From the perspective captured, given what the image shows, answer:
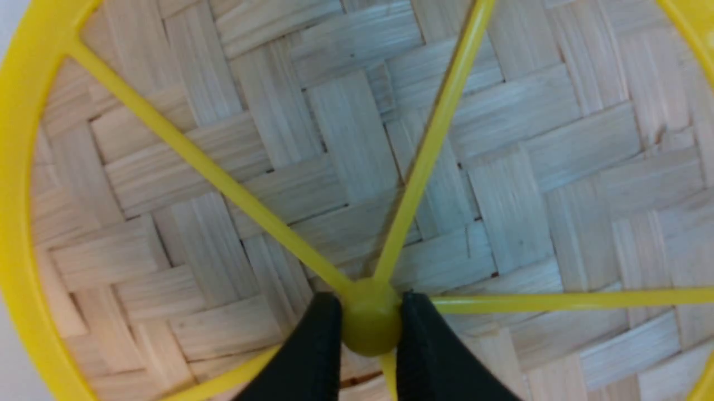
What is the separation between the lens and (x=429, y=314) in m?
0.104

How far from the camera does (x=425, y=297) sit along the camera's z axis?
11.6 centimetres

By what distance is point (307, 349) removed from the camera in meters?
0.090

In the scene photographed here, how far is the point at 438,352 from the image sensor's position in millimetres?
89

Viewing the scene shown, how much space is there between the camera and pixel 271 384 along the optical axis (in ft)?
0.259
